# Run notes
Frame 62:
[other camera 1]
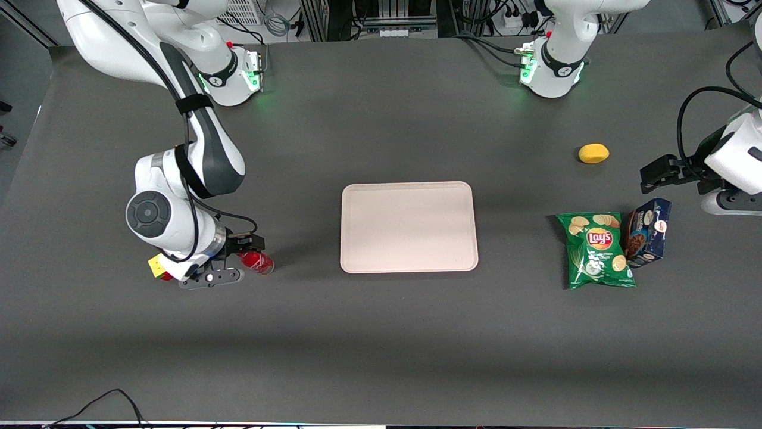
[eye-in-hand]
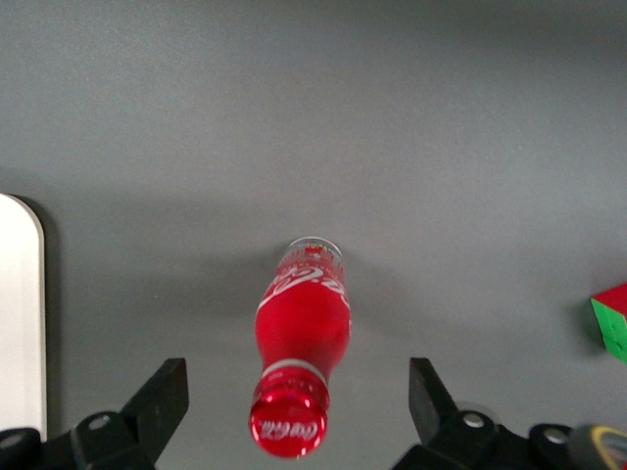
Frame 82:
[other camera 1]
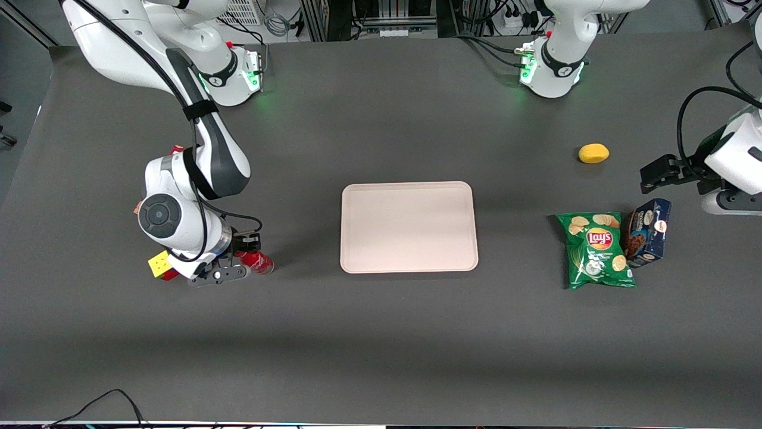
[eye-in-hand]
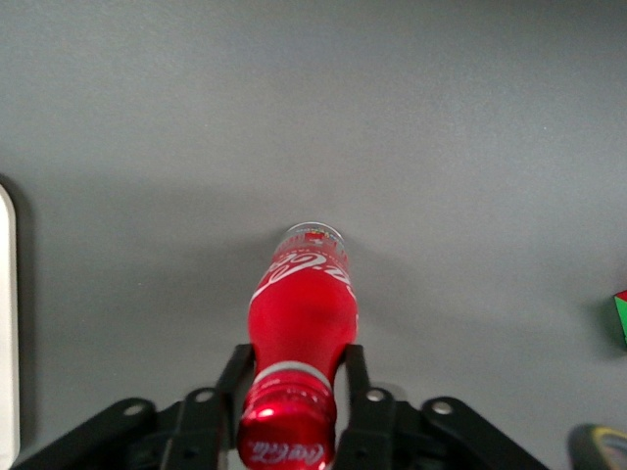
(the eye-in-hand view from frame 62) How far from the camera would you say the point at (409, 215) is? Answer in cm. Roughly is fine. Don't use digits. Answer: Thirty centimetres.
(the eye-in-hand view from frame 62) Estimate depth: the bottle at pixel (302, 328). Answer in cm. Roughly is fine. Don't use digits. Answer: Seventeen centimetres.
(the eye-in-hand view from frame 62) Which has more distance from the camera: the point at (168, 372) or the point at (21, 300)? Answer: The point at (21, 300).
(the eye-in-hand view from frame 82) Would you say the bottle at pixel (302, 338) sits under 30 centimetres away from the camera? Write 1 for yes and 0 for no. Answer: 1
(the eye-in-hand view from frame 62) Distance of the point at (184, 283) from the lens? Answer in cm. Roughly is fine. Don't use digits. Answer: Thirty-one centimetres.
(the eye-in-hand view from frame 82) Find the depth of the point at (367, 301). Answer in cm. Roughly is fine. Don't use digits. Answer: Twenty-nine centimetres.
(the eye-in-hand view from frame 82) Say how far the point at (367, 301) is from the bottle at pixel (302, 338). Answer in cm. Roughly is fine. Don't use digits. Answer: Sixteen centimetres.
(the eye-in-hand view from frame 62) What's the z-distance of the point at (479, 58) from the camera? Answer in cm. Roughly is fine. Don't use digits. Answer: Twenty-eight centimetres.
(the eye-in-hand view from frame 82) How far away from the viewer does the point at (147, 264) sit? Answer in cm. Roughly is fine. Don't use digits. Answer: Twenty-nine centimetres.
